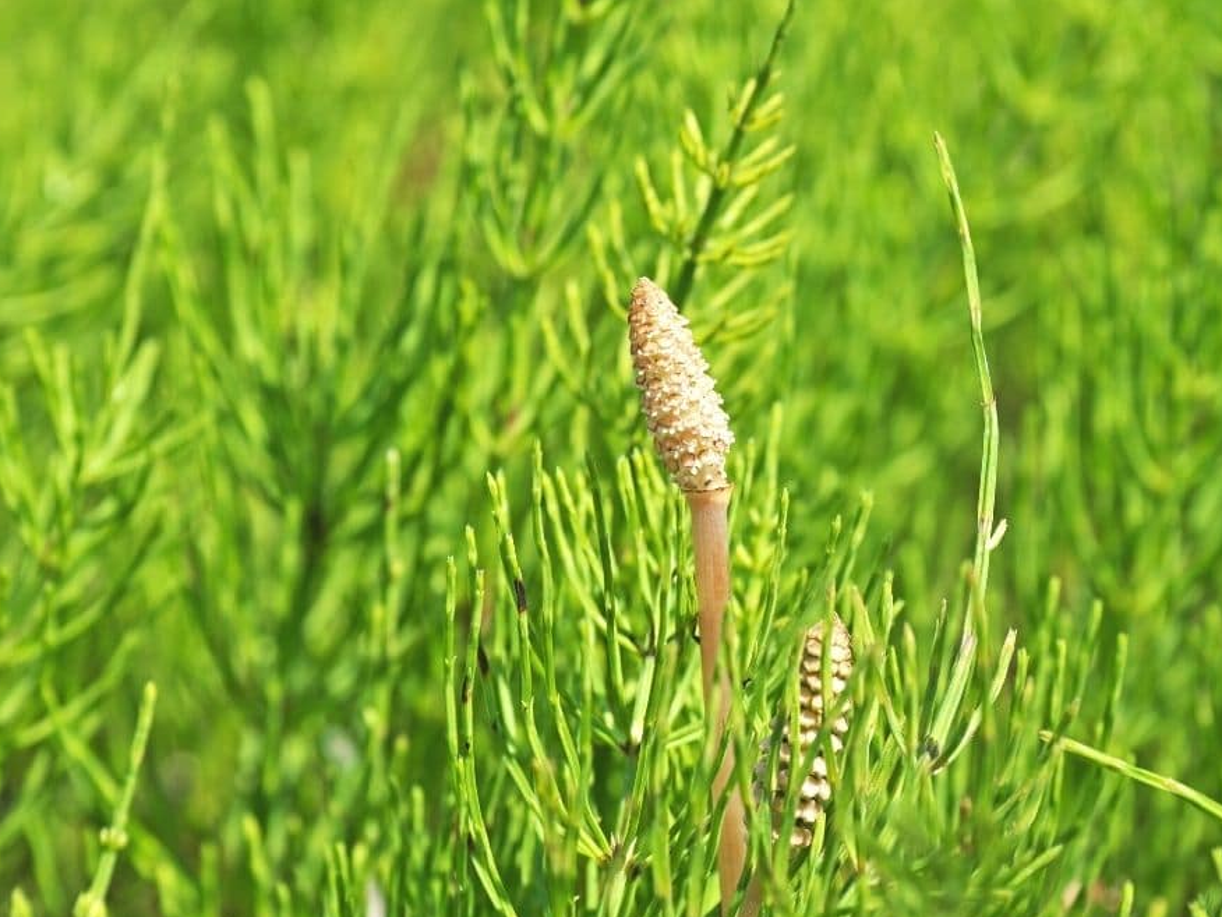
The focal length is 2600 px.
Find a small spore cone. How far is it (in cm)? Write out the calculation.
Position in the image: (809, 727)
Edges: (793, 846), (836, 616)
Size in the image = √((836 - 793)² + (846 - 616)²) = 234 px
Actual size ≈ 3.4 cm
Distance from the camera = focal length × actual size / size in the image = 2600 × 3.4 / 234 = 37.8 cm
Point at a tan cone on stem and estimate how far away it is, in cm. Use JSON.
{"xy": [706, 500], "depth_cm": 36.1}
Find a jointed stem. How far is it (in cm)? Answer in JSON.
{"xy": [717, 676], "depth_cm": 34.6}
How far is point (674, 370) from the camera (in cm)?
35.9
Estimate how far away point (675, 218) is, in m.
0.448
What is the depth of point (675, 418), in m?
0.358
